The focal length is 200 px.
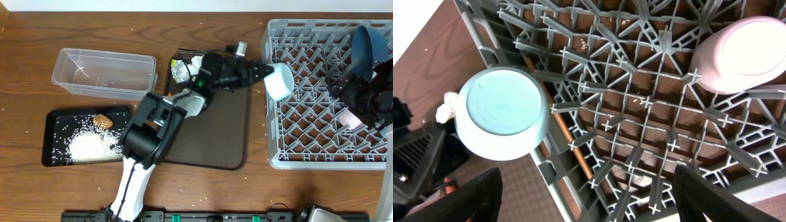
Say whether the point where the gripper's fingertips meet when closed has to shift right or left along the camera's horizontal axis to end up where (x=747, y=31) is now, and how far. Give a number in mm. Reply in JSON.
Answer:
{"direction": "right", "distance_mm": 135}

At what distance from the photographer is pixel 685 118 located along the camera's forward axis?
0.281 meters

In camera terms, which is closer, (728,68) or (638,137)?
(728,68)

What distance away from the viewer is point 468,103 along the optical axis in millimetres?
216

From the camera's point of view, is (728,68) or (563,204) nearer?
(728,68)

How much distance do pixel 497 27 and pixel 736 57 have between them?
13.99 inches

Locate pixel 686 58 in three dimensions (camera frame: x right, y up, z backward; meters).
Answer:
(0.135, 0.070, -0.270)

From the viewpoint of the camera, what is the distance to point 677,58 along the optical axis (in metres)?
0.275

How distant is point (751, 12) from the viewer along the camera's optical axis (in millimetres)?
242

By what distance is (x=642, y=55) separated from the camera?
292 mm

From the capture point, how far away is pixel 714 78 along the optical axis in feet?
0.644

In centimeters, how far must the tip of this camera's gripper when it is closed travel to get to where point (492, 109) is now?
16.9

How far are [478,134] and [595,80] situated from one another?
180mm

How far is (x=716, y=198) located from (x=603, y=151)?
273 mm

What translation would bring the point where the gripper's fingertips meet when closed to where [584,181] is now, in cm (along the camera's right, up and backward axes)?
(-0.5, -8.0, -22.6)

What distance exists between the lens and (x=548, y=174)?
0.893 ft

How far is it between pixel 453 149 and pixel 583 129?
206mm

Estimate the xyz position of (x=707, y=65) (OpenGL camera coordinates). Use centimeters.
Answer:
(12.0, 4.5, -19.9)

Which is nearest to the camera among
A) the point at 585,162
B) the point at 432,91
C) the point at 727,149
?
the point at 727,149

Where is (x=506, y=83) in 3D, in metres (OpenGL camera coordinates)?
(-0.096, 0.031, -0.236)

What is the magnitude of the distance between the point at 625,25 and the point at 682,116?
15.7 centimetres

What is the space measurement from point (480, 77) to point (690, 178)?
0.759 feet

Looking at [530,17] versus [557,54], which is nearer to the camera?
[557,54]

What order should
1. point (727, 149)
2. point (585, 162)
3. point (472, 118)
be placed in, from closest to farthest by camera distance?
point (472, 118) → point (727, 149) → point (585, 162)

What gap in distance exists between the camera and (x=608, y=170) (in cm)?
28.4

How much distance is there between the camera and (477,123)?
21.3 cm

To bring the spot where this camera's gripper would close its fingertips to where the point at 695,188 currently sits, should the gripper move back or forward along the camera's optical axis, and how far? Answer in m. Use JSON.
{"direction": "back", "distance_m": 0.022}
